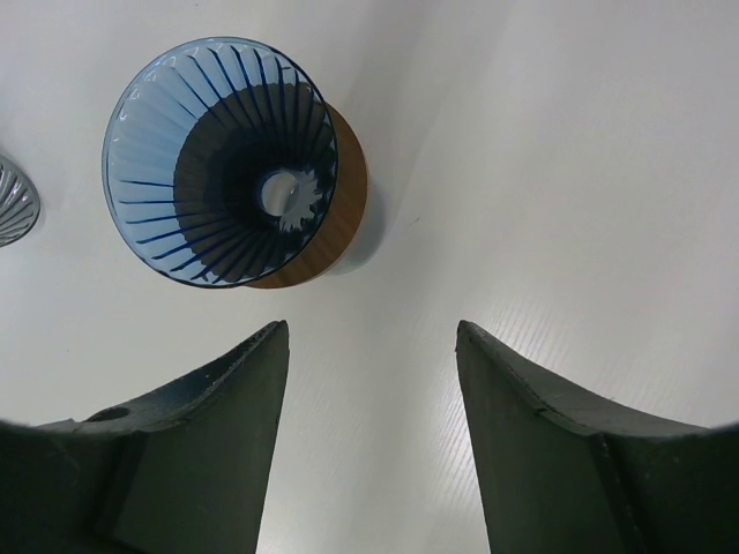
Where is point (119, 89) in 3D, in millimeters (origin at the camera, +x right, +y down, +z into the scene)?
(-219, -164, 384)

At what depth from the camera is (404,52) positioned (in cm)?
34.8

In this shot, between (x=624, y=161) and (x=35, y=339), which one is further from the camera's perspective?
(x=35, y=339)

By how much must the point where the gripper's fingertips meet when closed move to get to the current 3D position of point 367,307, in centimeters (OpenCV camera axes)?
(-0.4, 0.5, 20.9)

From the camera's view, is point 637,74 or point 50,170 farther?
point 50,170

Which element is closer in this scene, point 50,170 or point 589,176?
point 589,176

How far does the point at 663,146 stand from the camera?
323 mm

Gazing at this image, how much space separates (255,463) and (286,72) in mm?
139

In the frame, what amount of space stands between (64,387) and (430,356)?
32.7cm

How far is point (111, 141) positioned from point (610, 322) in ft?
1.083

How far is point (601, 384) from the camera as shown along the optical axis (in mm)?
335

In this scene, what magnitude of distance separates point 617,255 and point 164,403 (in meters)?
0.332

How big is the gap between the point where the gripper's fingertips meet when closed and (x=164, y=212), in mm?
114

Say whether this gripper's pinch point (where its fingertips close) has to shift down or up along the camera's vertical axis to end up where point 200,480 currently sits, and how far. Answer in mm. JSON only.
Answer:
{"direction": "down", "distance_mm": 17}

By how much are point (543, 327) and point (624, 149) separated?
143mm

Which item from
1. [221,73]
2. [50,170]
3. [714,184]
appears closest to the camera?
[221,73]

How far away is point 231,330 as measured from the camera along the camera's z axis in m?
0.375

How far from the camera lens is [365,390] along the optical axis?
361mm

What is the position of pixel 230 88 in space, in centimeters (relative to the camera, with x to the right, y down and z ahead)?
(-6.2, -8.2, 19.2)

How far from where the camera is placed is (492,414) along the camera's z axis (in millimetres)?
103

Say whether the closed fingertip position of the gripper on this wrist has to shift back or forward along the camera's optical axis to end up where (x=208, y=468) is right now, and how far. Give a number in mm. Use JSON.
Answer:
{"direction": "back", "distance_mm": 71}

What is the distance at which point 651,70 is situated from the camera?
0.323 metres

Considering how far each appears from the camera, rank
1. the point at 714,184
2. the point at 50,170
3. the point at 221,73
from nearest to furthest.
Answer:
1. the point at 221,73
2. the point at 714,184
3. the point at 50,170

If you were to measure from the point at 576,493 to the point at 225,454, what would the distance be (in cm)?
6.2

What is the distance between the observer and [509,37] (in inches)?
13.25

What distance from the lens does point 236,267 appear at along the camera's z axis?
18.9 centimetres

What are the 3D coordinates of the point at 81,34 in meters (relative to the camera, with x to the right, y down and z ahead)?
(-0.255, -0.213, 0.387)
